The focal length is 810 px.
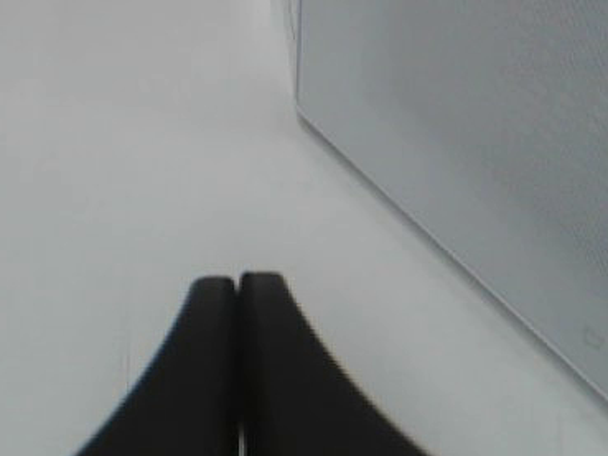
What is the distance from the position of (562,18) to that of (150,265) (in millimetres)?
214

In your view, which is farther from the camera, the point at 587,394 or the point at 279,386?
the point at 587,394

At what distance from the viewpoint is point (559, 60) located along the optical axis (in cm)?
26.4

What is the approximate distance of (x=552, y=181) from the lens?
11.73 inches

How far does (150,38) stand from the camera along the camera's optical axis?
465 mm

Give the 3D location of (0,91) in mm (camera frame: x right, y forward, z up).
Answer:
(-170, 440, 76)

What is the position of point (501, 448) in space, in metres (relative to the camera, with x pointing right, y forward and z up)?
(0.076, 0.338, -0.085)

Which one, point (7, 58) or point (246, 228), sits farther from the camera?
point (7, 58)

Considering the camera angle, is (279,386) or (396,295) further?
(396,295)

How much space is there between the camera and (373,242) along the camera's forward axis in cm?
39.0

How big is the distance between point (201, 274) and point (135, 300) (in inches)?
1.27

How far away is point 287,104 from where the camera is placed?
1.437ft

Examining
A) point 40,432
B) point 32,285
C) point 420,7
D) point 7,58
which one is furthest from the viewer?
point 7,58

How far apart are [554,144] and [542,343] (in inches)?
4.33

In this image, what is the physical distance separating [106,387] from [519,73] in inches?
8.21

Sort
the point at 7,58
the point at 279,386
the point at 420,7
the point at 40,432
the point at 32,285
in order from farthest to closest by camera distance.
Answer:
the point at 7,58 > the point at 32,285 > the point at 40,432 > the point at 420,7 > the point at 279,386

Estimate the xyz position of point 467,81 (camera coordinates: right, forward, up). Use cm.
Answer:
(6.1, 30.4, 5.5)

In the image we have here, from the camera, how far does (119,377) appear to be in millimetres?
350

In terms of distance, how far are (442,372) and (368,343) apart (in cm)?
3.2

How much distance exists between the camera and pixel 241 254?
38.5cm

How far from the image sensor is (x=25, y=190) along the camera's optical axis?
1.323ft

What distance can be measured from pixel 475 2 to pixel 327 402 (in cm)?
22.2

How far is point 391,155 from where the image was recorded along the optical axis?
0.37 metres
